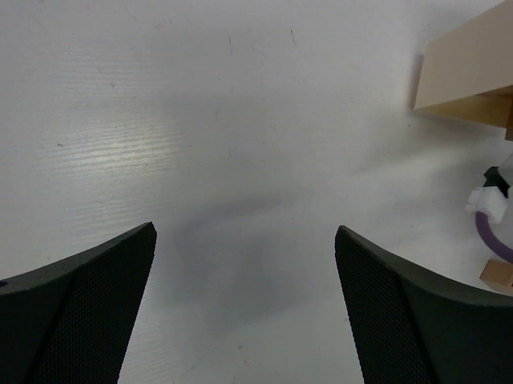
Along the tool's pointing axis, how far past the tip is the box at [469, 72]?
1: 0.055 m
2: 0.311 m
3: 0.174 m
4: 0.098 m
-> 3
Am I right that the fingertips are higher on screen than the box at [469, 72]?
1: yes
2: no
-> 2
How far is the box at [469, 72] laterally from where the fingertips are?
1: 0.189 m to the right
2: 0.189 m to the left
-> 1
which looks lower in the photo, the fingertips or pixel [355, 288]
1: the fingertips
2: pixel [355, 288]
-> 2
